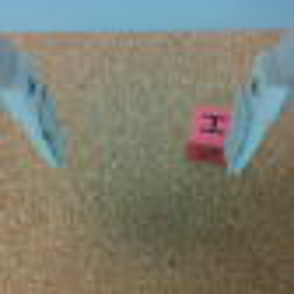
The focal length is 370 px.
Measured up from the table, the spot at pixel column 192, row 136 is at 33 mm.
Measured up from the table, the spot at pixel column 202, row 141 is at 33 mm.
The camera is 288 mm above the table.
